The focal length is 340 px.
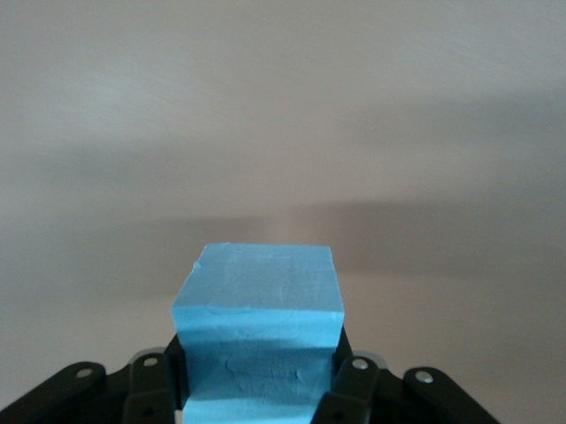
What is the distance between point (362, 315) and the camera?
289 millimetres

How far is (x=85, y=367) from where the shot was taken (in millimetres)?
110

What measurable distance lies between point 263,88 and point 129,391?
0.665ft

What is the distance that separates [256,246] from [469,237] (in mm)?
180

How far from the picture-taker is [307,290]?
13.3cm

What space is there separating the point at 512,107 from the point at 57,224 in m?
0.36

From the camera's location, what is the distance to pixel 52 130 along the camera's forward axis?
0.862 ft

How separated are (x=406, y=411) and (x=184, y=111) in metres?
0.23

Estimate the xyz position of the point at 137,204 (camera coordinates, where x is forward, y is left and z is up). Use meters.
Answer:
(0.276, 0.120, 0.009)

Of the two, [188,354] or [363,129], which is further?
[363,129]

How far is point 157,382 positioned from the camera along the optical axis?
0.338 feet

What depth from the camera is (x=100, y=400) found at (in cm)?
10.3

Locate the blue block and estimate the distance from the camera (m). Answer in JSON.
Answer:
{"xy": [256, 296], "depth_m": 0.126}

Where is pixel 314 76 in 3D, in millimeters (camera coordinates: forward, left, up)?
(237, -20, 97)

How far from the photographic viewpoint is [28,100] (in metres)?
0.26

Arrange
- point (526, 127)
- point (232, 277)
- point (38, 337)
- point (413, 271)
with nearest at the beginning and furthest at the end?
point (232, 277), point (526, 127), point (413, 271), point (38, 337)

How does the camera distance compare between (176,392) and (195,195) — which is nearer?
(176,392)

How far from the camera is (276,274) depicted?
14.4 cm
